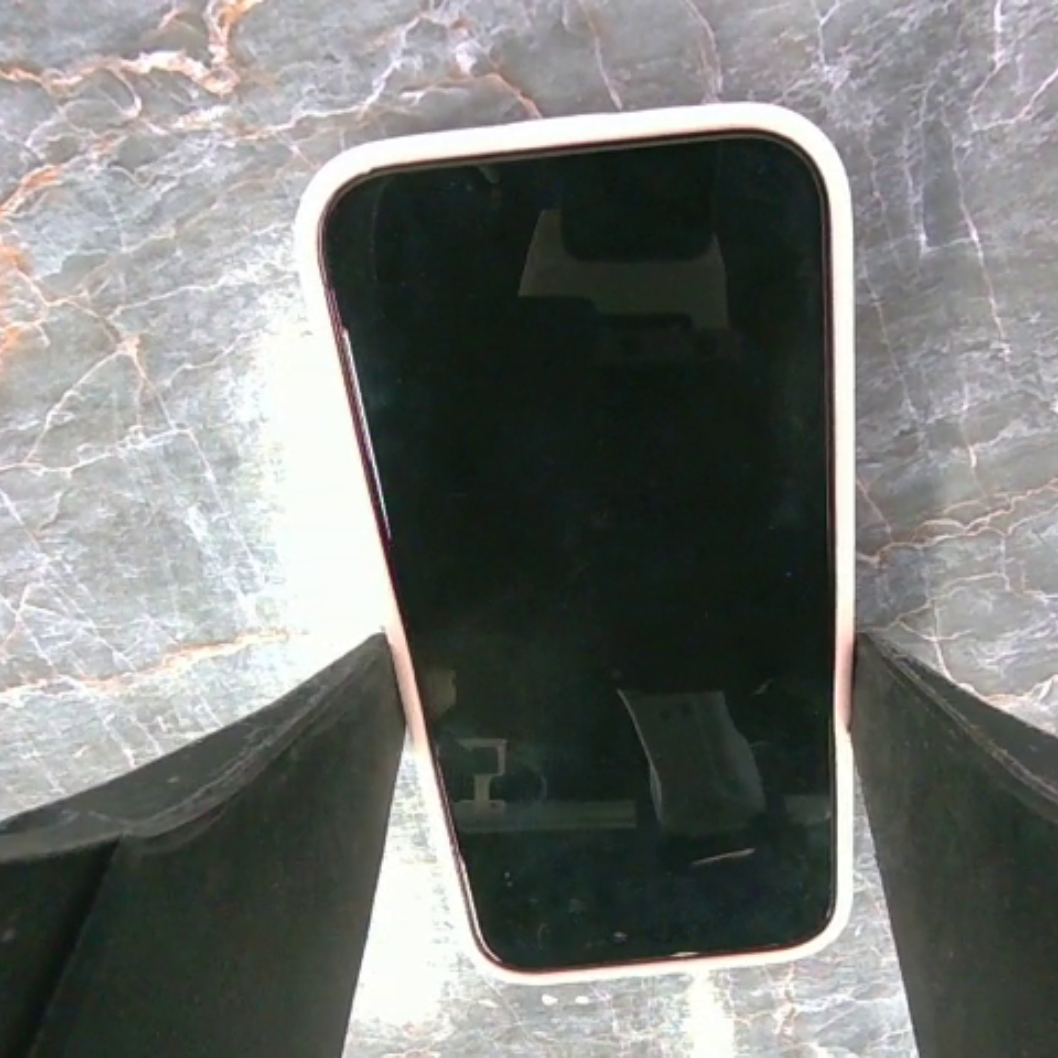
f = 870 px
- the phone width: 0.074 meters
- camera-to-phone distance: 0.122 meters
